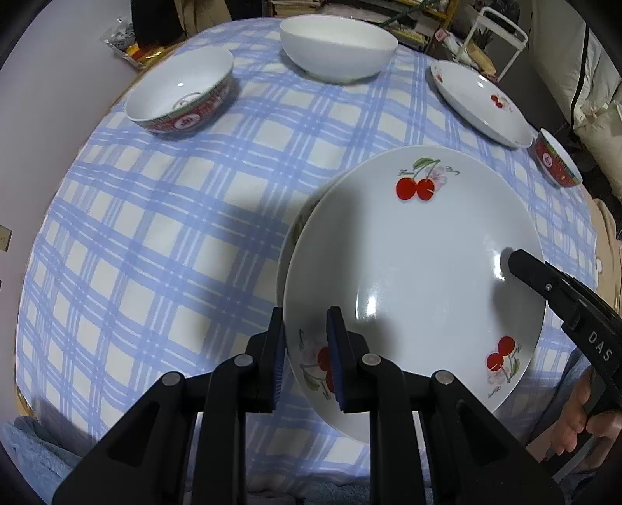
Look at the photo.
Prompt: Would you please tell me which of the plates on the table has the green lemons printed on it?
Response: None of the plates shows green lemons; the printed fruits that can be seen are red cherries.

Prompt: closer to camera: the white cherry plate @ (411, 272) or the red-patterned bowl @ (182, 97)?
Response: white cherry plate

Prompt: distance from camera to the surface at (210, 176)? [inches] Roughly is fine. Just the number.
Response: 7

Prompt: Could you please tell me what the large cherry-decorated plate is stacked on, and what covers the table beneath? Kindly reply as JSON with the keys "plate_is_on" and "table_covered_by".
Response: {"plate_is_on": "another plate", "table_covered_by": "blue and white checked tablecloth"}

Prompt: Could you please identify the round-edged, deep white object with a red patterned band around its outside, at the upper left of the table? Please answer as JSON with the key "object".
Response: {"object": "bowl"}

